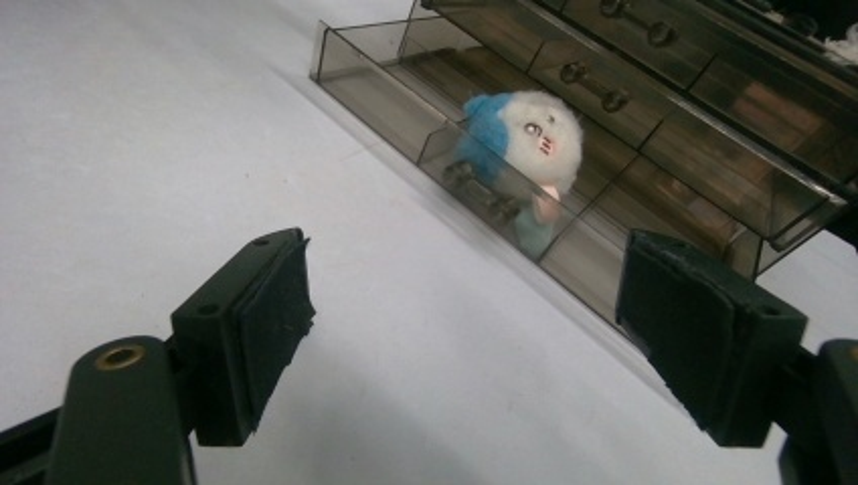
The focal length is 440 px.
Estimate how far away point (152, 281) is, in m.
0.124
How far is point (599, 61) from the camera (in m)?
0.212
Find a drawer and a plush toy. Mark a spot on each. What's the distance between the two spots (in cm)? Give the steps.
Drawer: at (587, 75), depth ≈ 21.8 cm
Plush toy: at (525, 132), depth ≈ 19.1 cm
Offset in the image plane ≈ 5.1 cm
Depth offset = 21.8 − 19.1 = 2.7 cm
Straight-line distance = √(offset in the image plane² + depth offset²) = √(5.1² + 2.7²) = 5.8 cm
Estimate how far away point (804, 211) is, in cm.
18.9
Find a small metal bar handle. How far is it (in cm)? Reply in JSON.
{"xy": [616, 95], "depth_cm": 21.4}
